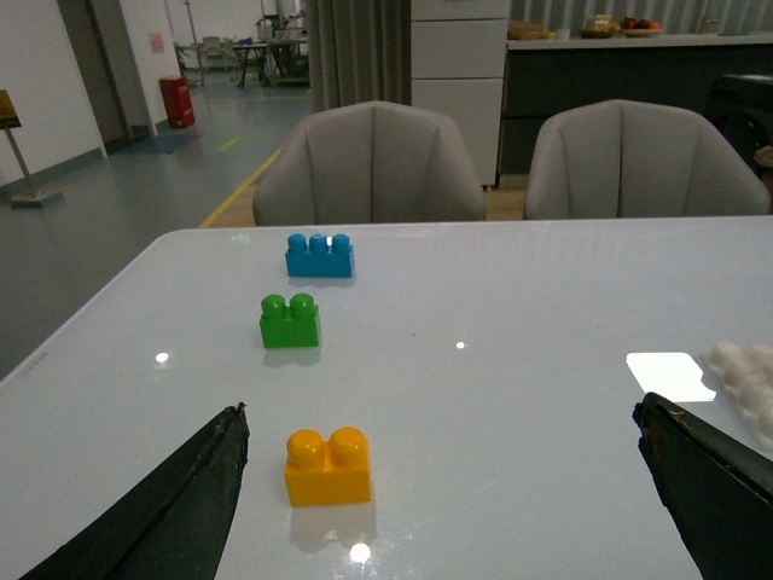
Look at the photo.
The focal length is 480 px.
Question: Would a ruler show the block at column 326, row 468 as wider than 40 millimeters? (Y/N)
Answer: Y.

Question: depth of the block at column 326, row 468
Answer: 356 millimeters.

